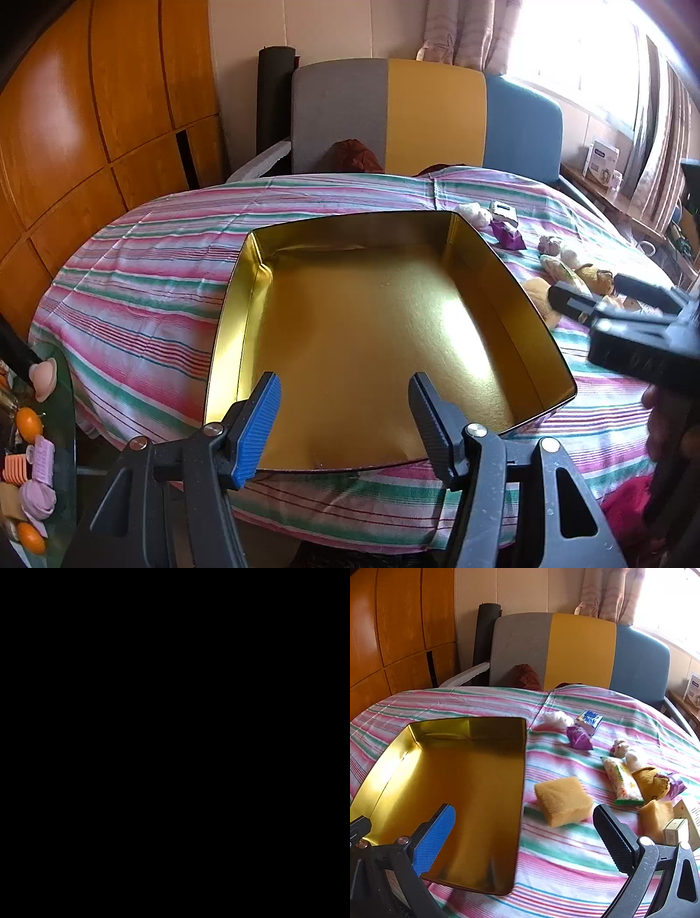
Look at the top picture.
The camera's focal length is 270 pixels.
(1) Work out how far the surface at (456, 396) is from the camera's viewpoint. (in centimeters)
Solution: Around 21 cm.
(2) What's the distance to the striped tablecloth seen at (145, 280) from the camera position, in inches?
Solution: Around 14 in.
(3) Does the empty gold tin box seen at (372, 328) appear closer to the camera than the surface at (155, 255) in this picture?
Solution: Yes.
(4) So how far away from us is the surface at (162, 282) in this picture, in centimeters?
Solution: Around 34 cm.
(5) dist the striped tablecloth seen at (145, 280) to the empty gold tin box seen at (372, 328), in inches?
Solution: Around 14 in.
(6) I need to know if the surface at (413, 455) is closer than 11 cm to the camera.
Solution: No.
